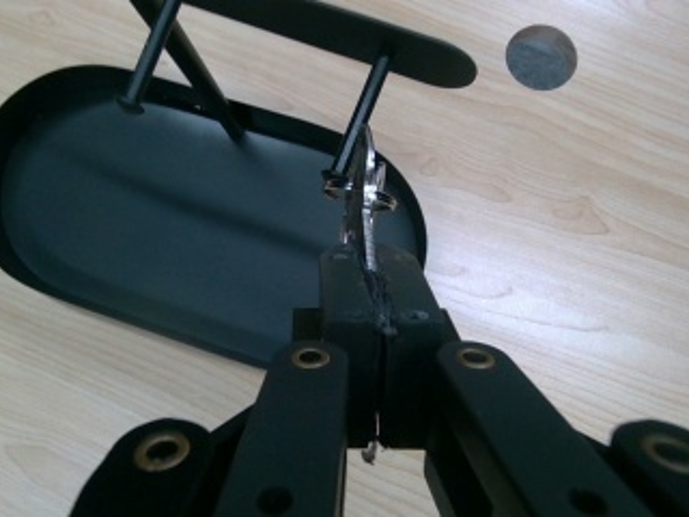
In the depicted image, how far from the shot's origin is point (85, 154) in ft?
1.043

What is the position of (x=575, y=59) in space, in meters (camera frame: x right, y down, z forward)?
(0.162, -0.139, 0.332)

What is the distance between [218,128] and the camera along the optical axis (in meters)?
0.319

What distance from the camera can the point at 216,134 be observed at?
0.319 metres

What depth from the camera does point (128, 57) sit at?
1.088 ft

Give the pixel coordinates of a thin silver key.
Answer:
(367, 199)

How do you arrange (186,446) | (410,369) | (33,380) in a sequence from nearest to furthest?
(186,446), (410,369), (33,380)

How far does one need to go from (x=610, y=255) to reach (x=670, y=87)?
0.418 ft

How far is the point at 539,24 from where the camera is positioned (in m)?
0.335

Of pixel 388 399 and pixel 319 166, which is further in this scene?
pixel 319 166

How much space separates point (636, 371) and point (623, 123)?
6.52 inches

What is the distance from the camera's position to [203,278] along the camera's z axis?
0.308 meters

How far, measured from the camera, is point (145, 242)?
1.019 feet

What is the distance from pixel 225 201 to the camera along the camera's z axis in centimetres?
31.3

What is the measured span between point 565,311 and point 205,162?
25.8 cm

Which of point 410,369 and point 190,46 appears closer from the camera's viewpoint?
point 410,369

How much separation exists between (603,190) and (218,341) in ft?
0.902

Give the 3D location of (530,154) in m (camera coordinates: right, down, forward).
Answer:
(0.126, -0.071, 0.322)
